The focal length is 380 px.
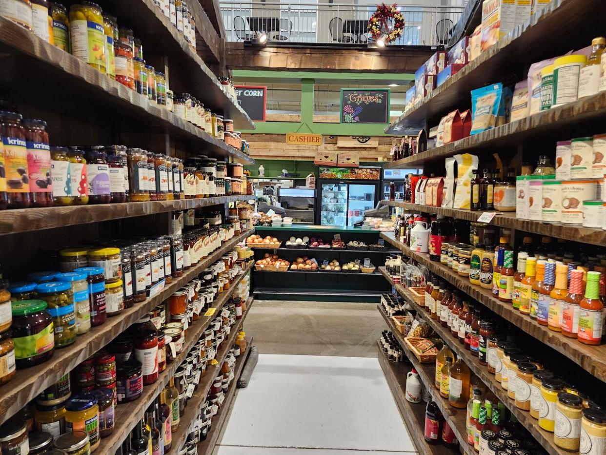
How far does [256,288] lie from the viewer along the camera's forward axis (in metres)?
6.32

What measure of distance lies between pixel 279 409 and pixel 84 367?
2.20 meters

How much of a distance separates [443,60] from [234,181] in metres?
1.85

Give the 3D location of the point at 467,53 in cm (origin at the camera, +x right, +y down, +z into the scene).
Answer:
(98, -104, 226)

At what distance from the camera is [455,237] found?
2658 mm

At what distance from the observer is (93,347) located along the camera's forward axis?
3.68 ft

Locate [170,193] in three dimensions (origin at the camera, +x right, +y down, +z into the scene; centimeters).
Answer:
(-62, -16, 178)

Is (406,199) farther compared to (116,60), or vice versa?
(406,199)

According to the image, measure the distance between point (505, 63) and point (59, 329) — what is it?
2199 mm

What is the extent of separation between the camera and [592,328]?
1199 millimetres

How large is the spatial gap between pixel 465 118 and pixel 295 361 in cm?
297

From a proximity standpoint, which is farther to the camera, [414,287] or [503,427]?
[414,287]

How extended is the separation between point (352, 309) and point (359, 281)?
61 centimetres

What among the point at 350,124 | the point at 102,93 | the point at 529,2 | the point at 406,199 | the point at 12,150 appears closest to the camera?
the point at 12,150

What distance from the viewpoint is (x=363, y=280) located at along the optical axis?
6.30 m

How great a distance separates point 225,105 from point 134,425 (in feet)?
8.19

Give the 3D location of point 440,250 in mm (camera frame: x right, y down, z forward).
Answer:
(947, 159, 2604)

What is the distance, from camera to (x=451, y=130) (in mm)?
2359

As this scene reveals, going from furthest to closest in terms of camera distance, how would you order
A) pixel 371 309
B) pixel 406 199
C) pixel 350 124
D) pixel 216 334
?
pixel 350 124
pixel 371 309
pixel 406 199
pixel 216 334

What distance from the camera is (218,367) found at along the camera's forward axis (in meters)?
2.69

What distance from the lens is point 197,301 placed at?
2416mm

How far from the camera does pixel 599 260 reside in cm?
138
